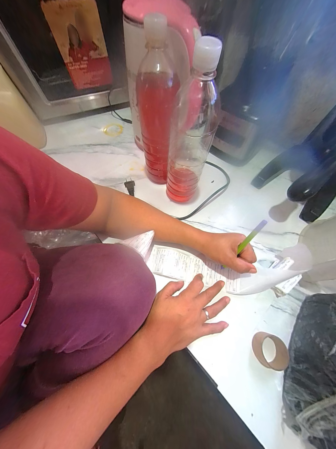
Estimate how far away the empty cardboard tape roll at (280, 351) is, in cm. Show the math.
Opposite edges: (270, 333), (270, 369)
True span: about 5.8 cm
Span in pixels = 369 - 333 = 36 px
Focal length: about 150 px
Distance from the camera = focal length * true span / span in pixels = 150 * 5.8 / 36 = 24.2 cm
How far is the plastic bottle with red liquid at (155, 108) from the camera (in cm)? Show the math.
Opposite edges: (165, 16), (149, 179)
True span: about 33.7 cm
Span in pixels = sqrt((165 - 149)^2 + (179 - 16)^2) = 164 px
Distance from the camera = focal length * true span / span in pixels = 150 * 33.7 / 164 = 30.8 cm
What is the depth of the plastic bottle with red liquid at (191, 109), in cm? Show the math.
Opposite edges: (212, 36), (177, 202)
True span: about 31.8 cm
Span in pixels = sqrt((212 - 177)^2 + (202 - 36)^2) = 170 px
Distance from the camera = focal length * true span / span in pixels = 150 * 31.8 / 170 = 28.1 cm
